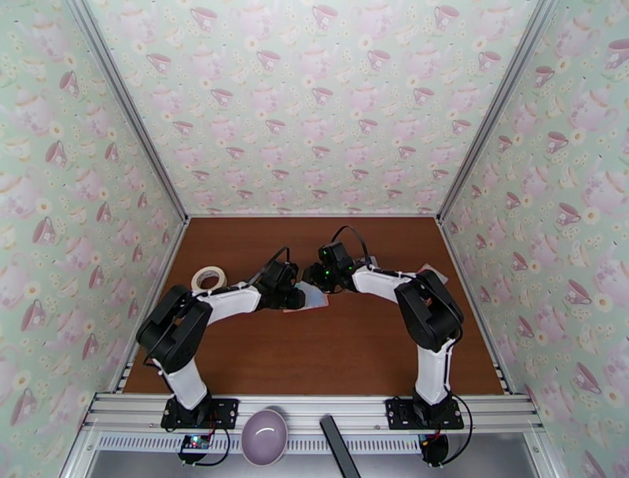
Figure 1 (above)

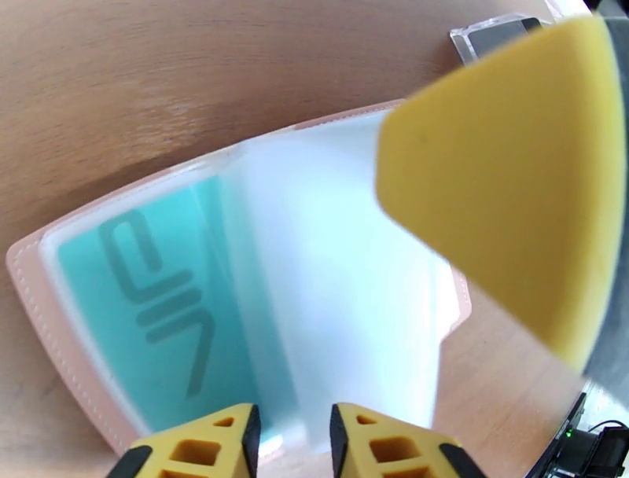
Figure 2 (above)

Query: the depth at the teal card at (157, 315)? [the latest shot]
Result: 3.1 in
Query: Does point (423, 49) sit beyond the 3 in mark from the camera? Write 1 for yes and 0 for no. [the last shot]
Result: 1
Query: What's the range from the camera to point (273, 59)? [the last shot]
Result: 4.1 in
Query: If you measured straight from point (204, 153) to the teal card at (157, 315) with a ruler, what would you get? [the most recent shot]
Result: 1.9 in
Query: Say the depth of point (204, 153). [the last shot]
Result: 3.8 in
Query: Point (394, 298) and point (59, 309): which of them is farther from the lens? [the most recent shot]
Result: Point (394, 298)
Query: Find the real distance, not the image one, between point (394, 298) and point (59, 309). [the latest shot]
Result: 4.2 in
